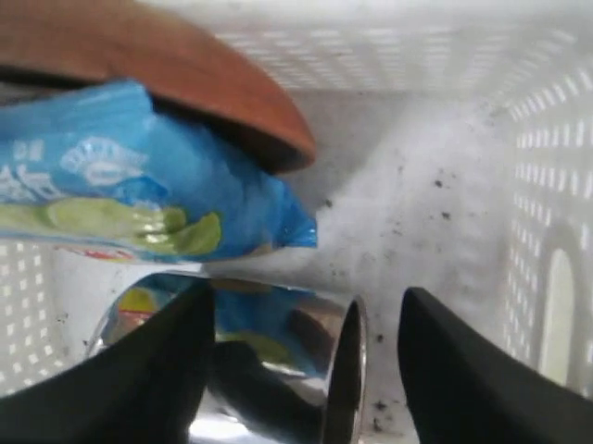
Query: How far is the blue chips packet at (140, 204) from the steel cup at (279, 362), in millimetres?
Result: 67 mm
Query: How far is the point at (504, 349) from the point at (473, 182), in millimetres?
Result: 59 mm
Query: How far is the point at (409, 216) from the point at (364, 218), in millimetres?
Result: 16 mm
